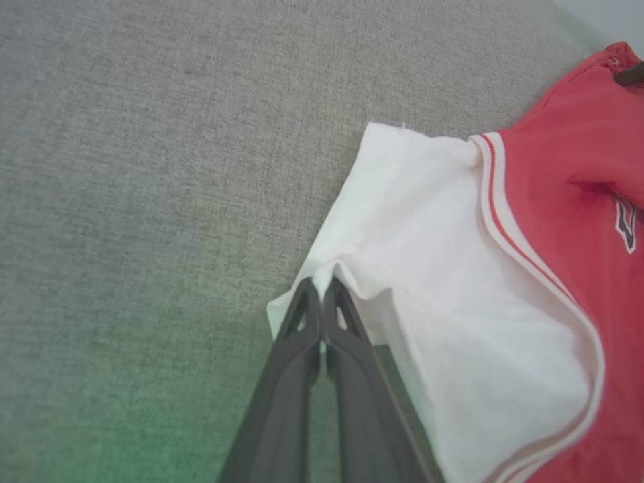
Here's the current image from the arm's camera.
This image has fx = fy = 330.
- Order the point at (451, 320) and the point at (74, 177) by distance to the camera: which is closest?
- the point at (74, 177)
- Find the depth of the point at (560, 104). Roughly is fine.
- 17 cm
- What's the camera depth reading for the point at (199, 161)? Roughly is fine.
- 10 cm
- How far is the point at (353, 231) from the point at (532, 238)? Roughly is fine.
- 8 cm
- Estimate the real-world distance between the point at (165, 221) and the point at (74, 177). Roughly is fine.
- 3 cm
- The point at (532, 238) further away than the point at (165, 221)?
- yep
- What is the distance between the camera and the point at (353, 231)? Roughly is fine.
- 11 cm
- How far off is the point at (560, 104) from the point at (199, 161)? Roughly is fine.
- 18 cm
